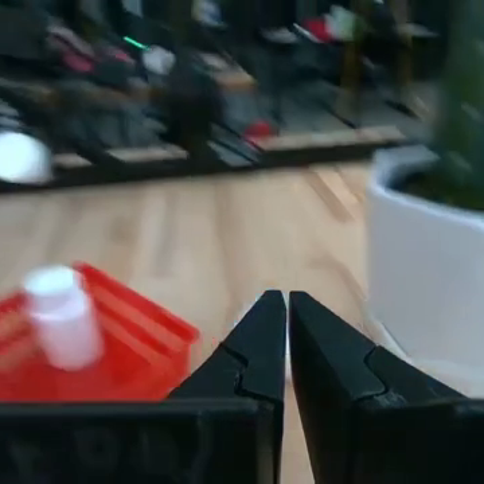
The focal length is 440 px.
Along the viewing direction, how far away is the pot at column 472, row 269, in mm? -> about 239 millimeters
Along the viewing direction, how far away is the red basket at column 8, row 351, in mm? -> about 328 millimeters
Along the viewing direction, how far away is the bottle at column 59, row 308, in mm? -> about 308 millimeters
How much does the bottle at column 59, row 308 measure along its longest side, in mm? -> about 81 millimeters
